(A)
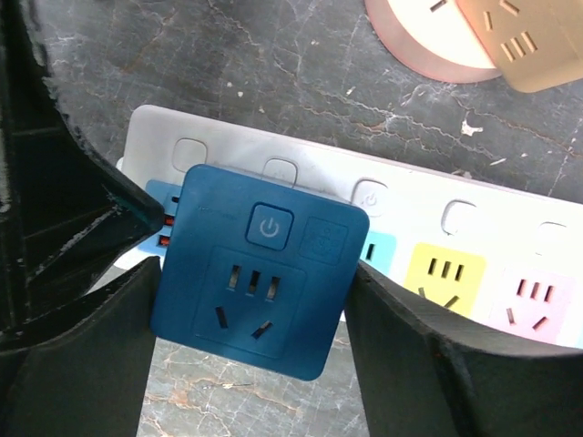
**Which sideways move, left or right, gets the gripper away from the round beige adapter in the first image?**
Left.

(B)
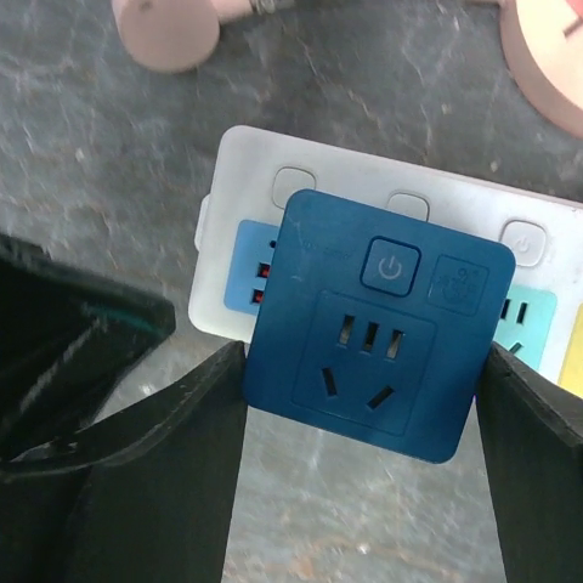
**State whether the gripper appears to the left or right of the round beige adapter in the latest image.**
Right.

